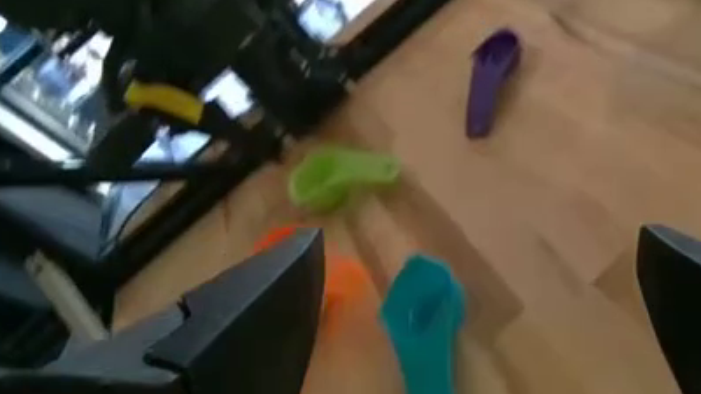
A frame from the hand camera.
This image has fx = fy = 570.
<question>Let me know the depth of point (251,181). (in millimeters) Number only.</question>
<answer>767</answer>
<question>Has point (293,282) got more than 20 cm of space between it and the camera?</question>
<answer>No</answer>
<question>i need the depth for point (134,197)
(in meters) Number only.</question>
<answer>0.942</answer>
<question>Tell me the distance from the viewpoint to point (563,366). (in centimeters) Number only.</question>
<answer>34.3</answer>
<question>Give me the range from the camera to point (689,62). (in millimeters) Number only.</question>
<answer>413</answer>
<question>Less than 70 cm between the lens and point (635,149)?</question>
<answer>Yes</answer>
